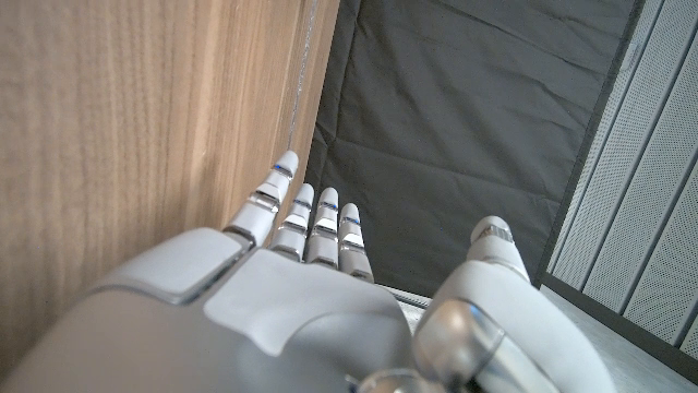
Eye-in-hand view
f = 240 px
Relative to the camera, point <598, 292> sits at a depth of 126.2 centimeters.
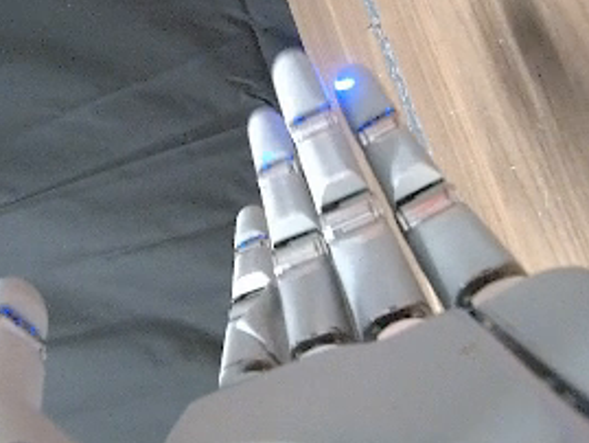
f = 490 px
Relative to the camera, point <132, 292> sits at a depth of 61.9 centimeters.
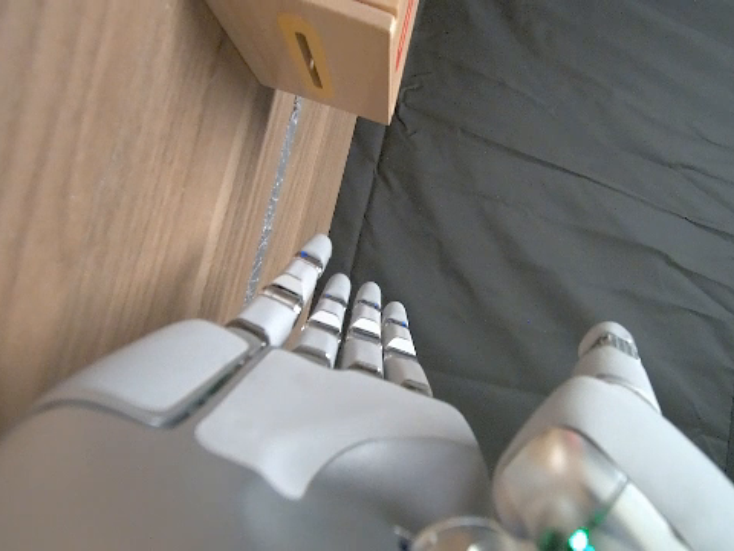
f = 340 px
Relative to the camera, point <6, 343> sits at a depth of 11.8 centimeters.
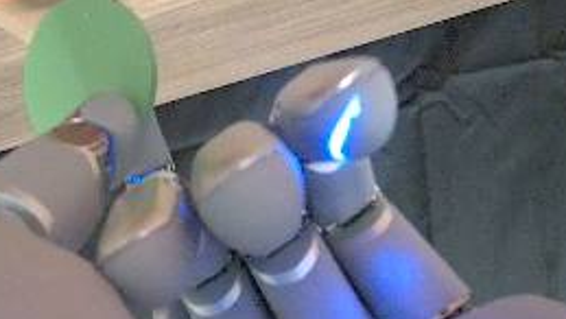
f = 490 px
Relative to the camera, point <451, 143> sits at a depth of 54.0 centimeters.
